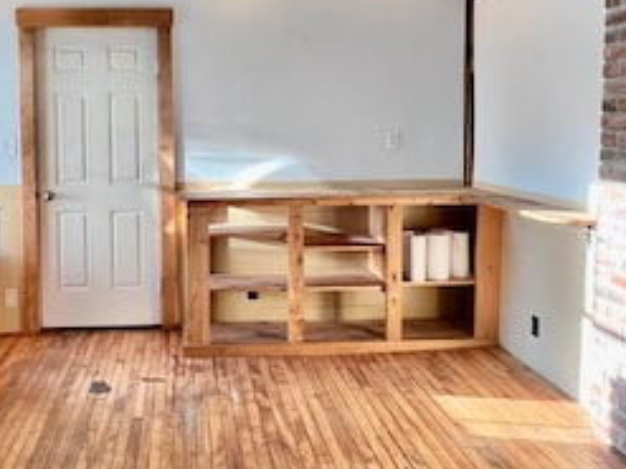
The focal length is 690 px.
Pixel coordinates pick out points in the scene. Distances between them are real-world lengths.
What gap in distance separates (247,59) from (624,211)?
2.32 metres

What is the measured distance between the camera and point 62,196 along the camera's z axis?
417cm

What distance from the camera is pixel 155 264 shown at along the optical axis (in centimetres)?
437

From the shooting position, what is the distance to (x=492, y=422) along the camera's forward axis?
335 centimetres

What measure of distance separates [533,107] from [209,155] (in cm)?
190

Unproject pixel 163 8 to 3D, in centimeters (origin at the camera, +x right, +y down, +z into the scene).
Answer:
(-94, -141, 411)

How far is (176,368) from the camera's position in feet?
12.5

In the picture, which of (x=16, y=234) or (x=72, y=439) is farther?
(x=16, y=234)

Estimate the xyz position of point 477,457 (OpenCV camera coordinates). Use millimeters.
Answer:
(620, 863, 3004)

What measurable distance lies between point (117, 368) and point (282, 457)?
1.28m

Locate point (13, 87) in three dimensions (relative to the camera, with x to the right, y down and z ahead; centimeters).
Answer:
(-187, -91, 400)

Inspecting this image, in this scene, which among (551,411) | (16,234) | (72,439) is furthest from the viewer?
(16,234)

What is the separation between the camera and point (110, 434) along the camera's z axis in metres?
2.98

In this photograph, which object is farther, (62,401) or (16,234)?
(16,234)

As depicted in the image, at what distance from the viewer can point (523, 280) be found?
409 centimetres

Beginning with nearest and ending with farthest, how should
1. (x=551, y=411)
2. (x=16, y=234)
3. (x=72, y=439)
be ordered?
(x=72, y=439) < (x=551, y=411) < (x=16, y=234)

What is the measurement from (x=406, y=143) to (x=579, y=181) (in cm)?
133

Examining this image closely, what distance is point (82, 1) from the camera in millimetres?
4009

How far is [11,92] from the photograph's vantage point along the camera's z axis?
400 cm

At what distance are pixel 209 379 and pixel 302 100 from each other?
6.01ft

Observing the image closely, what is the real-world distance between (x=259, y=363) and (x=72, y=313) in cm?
129

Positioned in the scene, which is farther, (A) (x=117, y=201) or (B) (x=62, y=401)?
(A) (x=117, y=201)

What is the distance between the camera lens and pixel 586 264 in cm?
347
